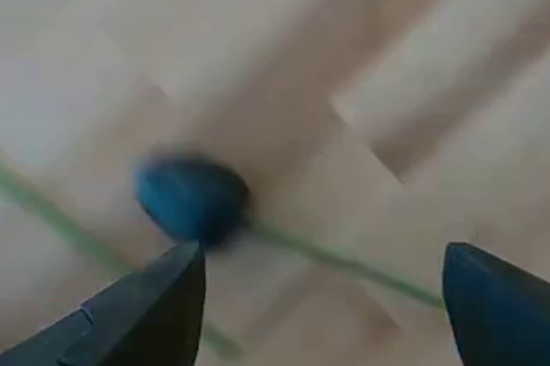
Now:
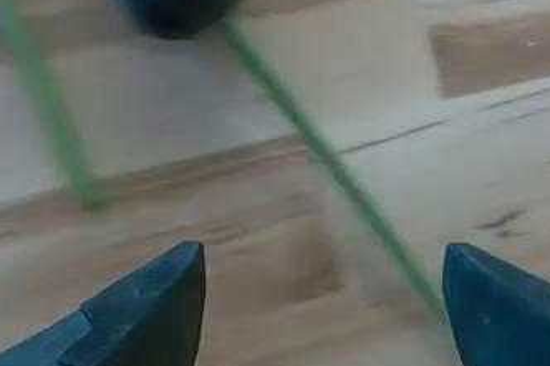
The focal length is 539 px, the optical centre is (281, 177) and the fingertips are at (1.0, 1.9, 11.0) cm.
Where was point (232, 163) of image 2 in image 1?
[301, 292]
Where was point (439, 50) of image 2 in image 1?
[384, 157]
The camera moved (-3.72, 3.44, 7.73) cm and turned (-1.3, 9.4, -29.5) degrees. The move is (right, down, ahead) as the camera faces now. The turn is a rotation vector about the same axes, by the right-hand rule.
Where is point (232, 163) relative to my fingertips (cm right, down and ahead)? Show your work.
In image 1: (301, 292)
Lens distortion: small
Without the rotation = (301, 292) rotated by (1.3, -9.4, 29.5) degrees = (159, 254)
Parallax in y = 254 - 163 = 91 px
Pixels from centre = 254 - 177 = 77 px
Depth = (focal length · move down - pixels from centre · move ahead) / parallax = (539 · 3.44 - 77 · 7.73) / 91 = (1854.16 - 595.21) / 91 = 1258.95 / 91 = 13.8 cm
Right of the camera = (x - centre x) · depth / focal length = (232 - 281) · 13.8 / 539 = -1.3 cm
Down from the camera = (y - centre y) · depth / focal length = (163 - 177) · 13.8 / 539 = -0.4 cm
Offset = (right, down, depth) - fingertips = (-1.3, -0.4, 13.8) - (1.0, 1.9, 11.0) = (-2.3, -2.3, 2.8) cm
Between the fingers? no
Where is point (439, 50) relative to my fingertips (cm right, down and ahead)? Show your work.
In image 1: (384, 157)
Lens distortion: small
Without the rotation = (384, 157) rotated by (1.3, -9.4, 29.5) degrees = (298, 176)
Parallax in x = 298 - 439 = -141 px
Pixels from centre = 298 - 281 = 17 px
Depth = (focal length · move right - pixels from centre · move ahead) / parallax = (539 · (-3.72) - 17 · 7.73) / (-141) = (-2005.08 - 131.41) / (-141) = -2136.49 / (-141) = 15.2 cm
Right of the camera = (x - centre x) · depth / focal length = (439 - 281) · 15.2 / 539 = 4.5 cm
Down from the camera = (y - centre y) · depth / focal length = (50 - 177) · 15.2 / 539 = -3.6 cm
Offset = (right, down, depth) - fingertips = (4.5, -3.6, 15.2) - (1.0, 1.9, 11.0) = (3.5, -5.5, 4.2) cm
Between the fingers? no
